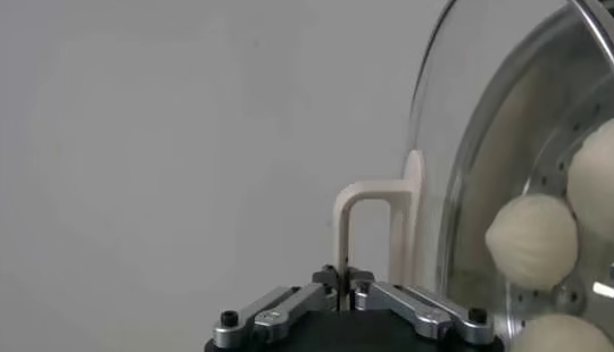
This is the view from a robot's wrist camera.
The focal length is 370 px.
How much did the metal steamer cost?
Can't tell from the photo.
Determine whether the steamed baozi at (531, 241) or the surface at (19, 254) is closer to the camera. Format: JSON
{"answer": "steamed baozi at (531, 241)"}
between the surface at (372, 63) and the surface at (550, 235) which is further from camera
Format: JSON
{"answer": "surface at (372, 63)"}
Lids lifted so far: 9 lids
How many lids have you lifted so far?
I've lifted 9 lids so far.
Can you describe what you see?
My gripper is at a pale, curved handle beside a round metal steamer with a clear lid, holding several white buns, against a plain grey surface.
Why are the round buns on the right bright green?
They aren't green; they're white.
Estimate the true distance between the surface at (229, 159) and the surface at (550, 235). Answer in inches. Round it. Format: JSON
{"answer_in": 16}
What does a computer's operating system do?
Manages its hardware and software.
